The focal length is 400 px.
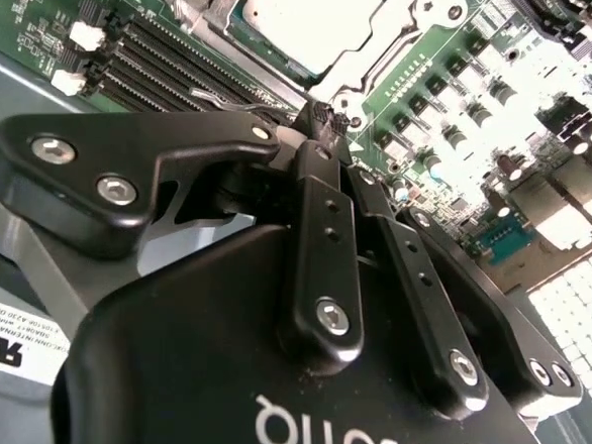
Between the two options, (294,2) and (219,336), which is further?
(294,2)

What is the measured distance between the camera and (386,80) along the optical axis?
0.552 ft

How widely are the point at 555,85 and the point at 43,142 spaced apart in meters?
0.19

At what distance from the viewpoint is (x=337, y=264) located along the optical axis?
0.275ft

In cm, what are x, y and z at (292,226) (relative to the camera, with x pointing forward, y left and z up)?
(9.6, 0.1, -0.1)

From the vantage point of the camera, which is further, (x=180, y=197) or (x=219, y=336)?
(x=180, y=197)

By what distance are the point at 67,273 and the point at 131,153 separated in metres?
0.03

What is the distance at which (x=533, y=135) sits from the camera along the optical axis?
0.612 feet

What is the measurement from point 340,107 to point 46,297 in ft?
0.43

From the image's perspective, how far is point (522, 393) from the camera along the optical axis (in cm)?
9.1

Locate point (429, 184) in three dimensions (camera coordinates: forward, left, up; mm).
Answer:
(202, -67, 19)

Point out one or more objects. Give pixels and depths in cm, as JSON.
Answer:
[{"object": "cpu", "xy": [309, 18], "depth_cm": 14.6}, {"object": "cover", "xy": [395, 32], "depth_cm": 15.3}]

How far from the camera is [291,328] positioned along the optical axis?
68 mm

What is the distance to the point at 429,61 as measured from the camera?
0.16 metres

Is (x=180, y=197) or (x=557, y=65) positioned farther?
(x=557, y=65)

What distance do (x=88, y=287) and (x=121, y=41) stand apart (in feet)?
0.38

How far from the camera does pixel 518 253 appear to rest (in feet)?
0.70

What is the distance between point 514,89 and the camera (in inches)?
6.82
